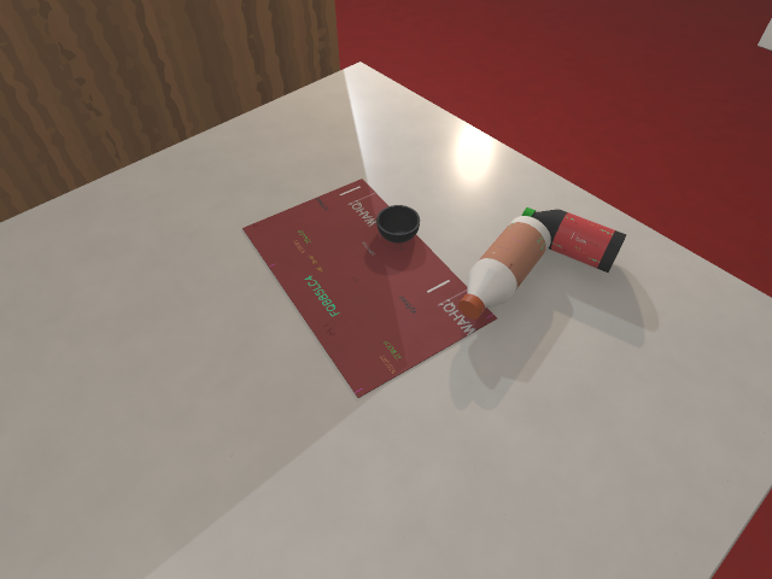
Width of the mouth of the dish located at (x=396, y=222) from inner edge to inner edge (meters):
0.06 m
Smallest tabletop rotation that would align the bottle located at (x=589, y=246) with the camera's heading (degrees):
57 deg
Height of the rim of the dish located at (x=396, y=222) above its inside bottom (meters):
0.02 m
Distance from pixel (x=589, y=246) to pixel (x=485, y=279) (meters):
0.16 m
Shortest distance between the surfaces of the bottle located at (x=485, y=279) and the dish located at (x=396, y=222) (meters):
0.11 m
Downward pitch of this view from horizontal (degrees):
50 deg
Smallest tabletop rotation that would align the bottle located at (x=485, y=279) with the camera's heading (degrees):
37 deg
